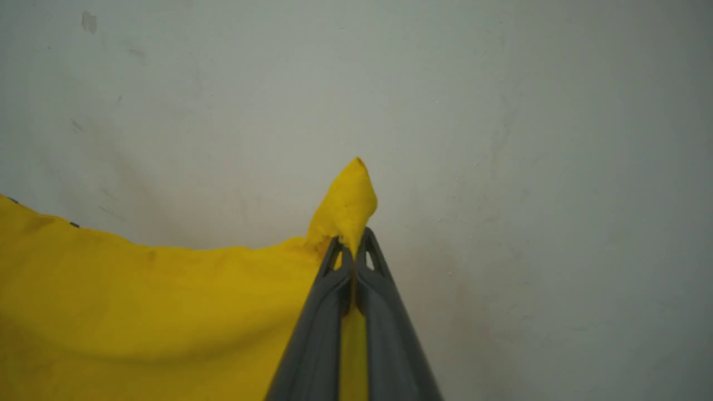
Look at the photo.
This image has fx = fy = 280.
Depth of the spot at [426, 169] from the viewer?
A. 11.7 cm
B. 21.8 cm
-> B
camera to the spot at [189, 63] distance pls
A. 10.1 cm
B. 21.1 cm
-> B
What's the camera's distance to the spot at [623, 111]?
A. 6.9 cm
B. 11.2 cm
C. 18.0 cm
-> C
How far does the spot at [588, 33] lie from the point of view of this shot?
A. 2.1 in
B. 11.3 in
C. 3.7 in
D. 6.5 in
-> D
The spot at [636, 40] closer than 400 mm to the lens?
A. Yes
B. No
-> A
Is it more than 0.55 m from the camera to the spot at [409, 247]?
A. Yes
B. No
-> B
